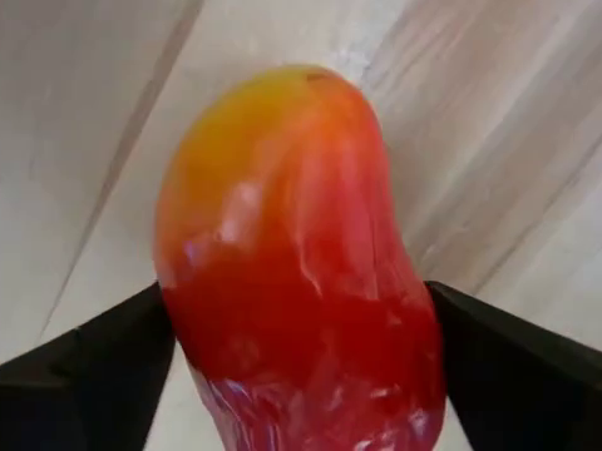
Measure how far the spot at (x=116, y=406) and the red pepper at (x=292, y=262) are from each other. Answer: 4.0 cm.
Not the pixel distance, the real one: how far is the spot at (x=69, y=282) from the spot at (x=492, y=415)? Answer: 11.1 cm.
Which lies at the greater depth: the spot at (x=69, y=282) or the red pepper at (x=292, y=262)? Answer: The spot at (x=69, y=282).
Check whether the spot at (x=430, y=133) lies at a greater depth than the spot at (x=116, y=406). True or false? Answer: True.
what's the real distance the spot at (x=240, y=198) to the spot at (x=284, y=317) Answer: 2.4 cm.
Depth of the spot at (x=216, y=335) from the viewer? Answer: 8.0 cm.
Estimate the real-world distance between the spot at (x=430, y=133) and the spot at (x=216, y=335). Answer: 8.3 cm.
